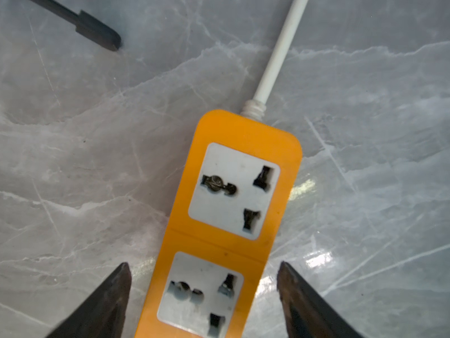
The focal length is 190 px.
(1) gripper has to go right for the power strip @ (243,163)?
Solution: Yes
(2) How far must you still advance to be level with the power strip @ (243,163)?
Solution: About 1.4 centimetres
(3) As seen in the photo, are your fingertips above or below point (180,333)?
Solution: Above
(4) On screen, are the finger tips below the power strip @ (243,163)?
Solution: Yes
